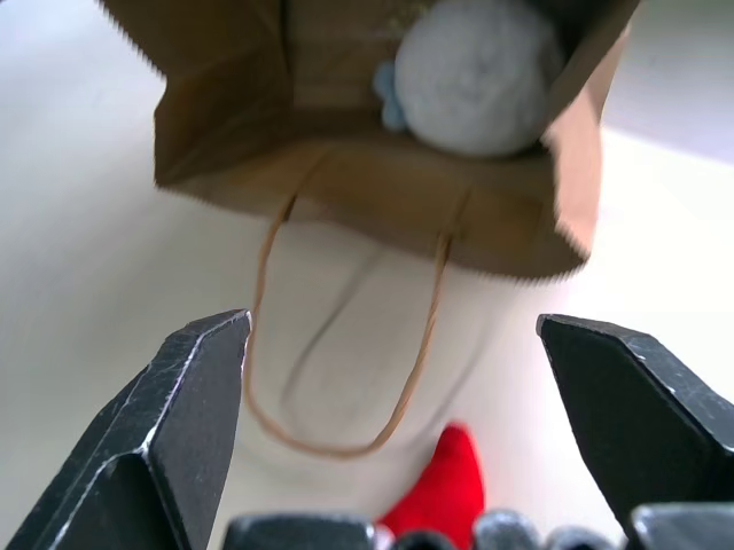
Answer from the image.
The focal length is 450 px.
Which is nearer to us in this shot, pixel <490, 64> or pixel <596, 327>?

Pixel <596, 327>

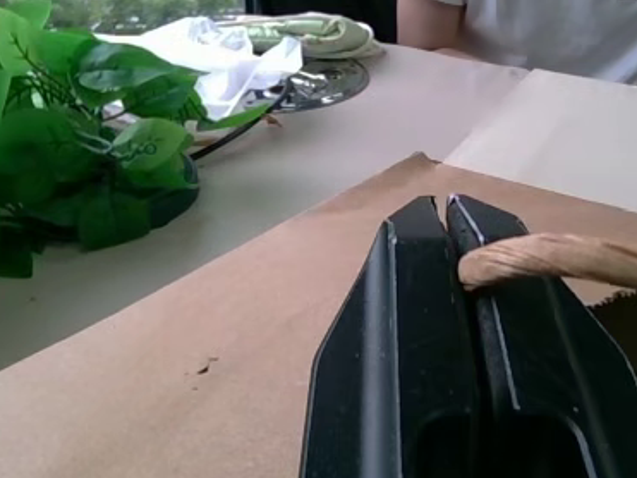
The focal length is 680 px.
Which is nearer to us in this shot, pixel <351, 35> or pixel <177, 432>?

Pixel <177, 432>

